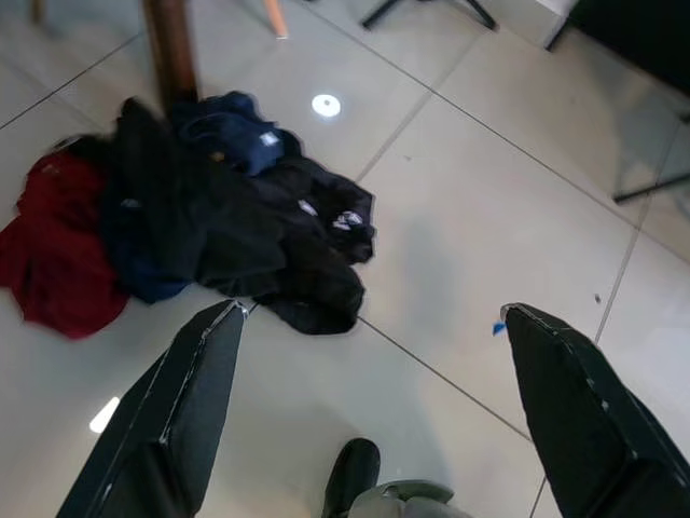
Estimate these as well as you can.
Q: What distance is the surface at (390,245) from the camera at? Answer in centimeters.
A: Approximately 90.3 cm.
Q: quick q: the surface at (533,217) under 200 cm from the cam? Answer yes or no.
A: yes
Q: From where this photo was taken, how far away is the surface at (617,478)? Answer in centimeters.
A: Around 6.8 cm.
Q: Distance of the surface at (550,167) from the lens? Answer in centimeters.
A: Estimated at 106.0 cm.
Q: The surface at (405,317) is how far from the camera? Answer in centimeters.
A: Roughly 84.9 cm.
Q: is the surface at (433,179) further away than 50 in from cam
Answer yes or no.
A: no
